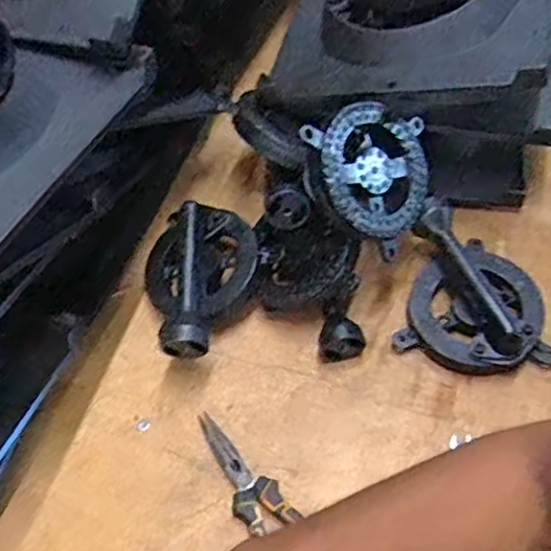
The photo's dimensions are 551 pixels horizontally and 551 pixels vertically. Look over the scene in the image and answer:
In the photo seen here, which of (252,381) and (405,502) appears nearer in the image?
(405,502)

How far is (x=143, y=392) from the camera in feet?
2.202

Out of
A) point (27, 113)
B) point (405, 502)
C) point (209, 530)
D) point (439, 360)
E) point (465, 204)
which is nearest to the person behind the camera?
point (405, 502)

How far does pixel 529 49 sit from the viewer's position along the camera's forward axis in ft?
2.290

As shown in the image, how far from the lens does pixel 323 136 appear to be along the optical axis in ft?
2.015

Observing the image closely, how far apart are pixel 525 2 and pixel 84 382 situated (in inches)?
23.48

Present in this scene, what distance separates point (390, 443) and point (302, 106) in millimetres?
377

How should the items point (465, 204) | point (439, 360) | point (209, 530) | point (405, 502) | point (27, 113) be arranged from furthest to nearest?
point (465, 204) → point (439, 360) → point (209, 530) → point (27, 113) → point (405, 502)

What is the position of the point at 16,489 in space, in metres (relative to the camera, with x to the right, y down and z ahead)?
(-0.255, 0.211, 0.627)

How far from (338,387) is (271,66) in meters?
0.359

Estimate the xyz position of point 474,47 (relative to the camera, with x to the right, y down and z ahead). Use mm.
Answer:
(206, -236, 690)

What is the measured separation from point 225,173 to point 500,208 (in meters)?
0.328

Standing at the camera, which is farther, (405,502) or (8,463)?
(8,463)

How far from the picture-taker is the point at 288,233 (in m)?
0.692

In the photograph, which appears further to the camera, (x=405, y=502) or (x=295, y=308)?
(x=295, y=308)

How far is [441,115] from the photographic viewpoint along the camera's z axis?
70.4 centimetres

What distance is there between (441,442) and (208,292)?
0.285 metres

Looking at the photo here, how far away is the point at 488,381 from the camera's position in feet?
2.125

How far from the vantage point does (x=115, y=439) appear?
65.0 centimetres

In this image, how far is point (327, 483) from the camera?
0.609 meters

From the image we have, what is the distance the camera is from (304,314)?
27.06 inches

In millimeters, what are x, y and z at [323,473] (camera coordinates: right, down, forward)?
(46, 189, 615)

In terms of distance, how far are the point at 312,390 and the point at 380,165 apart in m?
0.237
